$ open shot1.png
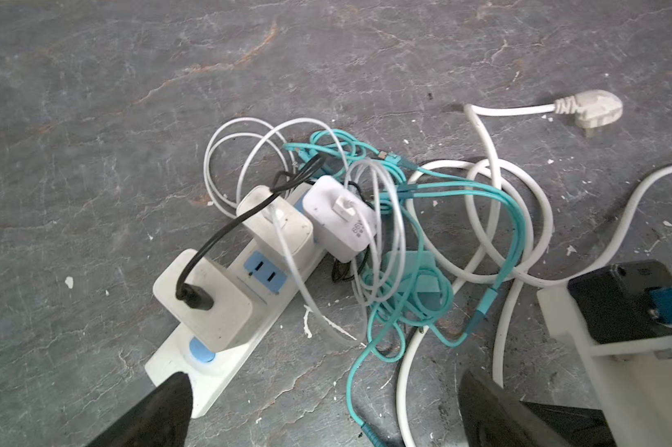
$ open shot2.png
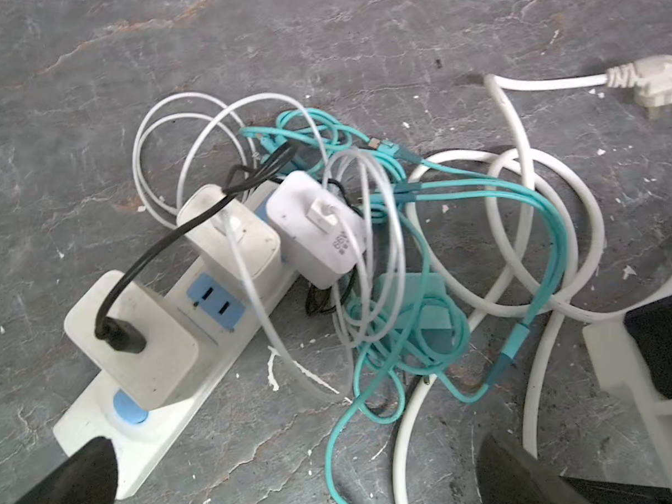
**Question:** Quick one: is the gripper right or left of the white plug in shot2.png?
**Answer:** left

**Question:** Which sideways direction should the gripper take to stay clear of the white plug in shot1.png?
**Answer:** left

